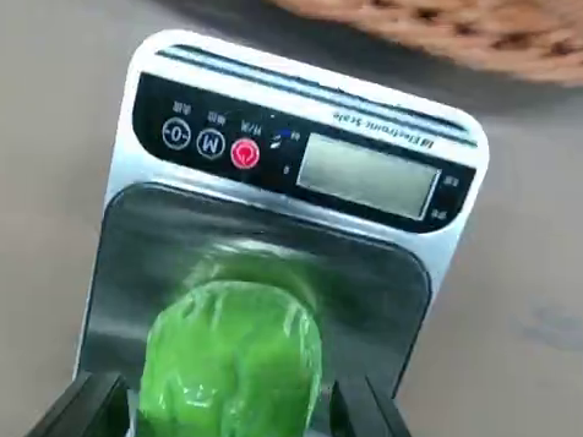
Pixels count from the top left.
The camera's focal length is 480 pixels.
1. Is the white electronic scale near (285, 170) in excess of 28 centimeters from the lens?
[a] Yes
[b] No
[b] No
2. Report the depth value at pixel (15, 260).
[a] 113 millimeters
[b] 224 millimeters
[b] 224 millimeters
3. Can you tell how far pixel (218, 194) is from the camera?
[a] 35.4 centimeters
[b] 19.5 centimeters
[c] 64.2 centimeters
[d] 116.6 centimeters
[b] 19.5 centimeters
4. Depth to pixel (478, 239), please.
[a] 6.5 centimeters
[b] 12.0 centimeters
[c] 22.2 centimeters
[c] 22.2 centimeters
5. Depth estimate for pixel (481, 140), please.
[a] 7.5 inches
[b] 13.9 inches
[a] 7.5 inches
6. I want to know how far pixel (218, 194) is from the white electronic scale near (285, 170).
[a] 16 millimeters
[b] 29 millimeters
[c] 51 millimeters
[b] 29 millimeters
